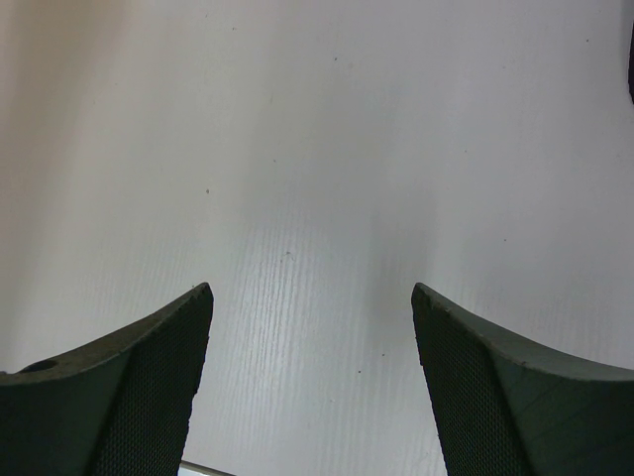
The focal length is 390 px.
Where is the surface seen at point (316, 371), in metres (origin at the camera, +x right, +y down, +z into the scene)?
(0.001, 0.094, 0.275)

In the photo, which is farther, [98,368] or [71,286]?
[71,286]

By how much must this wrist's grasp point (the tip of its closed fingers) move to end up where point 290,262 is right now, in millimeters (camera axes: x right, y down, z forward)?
(-16, -3, 139)

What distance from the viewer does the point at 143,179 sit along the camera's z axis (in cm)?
32.1

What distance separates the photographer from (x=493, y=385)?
80 millimetres

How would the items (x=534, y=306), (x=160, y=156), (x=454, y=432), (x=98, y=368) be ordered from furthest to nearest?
(x=160, y=156) → (x=534, y=306) → (x=454, y=432) → (x=98, y=368)

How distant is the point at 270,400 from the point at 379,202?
163 mm

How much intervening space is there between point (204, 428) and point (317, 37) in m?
0.312

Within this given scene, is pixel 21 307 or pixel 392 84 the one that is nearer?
pixel 392 84

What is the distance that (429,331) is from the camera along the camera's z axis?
125 millimetres

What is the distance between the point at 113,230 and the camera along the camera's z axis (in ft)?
1.058

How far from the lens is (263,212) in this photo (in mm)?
296

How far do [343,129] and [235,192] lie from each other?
0.315 feet

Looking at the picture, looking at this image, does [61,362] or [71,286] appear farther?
[71,286]

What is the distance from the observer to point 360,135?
286mm

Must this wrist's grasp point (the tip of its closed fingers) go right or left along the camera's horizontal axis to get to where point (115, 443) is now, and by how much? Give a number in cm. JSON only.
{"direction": "left", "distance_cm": 3.8}

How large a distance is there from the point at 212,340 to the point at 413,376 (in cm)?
14.9

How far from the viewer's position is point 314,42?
0.301 meters

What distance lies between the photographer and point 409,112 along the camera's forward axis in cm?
28.0

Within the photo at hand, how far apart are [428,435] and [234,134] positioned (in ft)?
0.856

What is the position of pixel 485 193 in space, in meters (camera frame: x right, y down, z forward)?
(0.117, -0.031, 0.263)

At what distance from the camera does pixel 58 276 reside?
1.082 feet

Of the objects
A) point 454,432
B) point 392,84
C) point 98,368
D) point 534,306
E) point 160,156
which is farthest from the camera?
point 160,156

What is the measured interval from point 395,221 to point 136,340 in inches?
8.31

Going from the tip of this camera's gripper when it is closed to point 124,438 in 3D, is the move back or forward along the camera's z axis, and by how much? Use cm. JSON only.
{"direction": "back", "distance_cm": 6.9}

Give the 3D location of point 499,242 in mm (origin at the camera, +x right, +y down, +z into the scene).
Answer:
(124, 2, 258)

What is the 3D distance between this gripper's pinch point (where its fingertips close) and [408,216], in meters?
0.146
